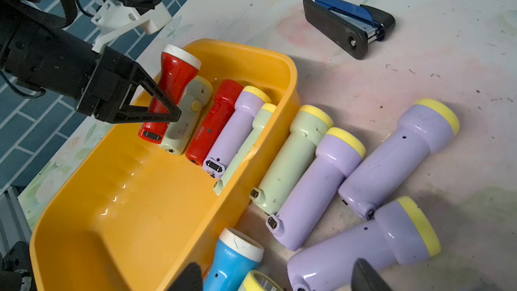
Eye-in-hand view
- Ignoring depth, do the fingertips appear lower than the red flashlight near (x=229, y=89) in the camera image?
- yes
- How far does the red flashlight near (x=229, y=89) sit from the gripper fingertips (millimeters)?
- ~282 mm
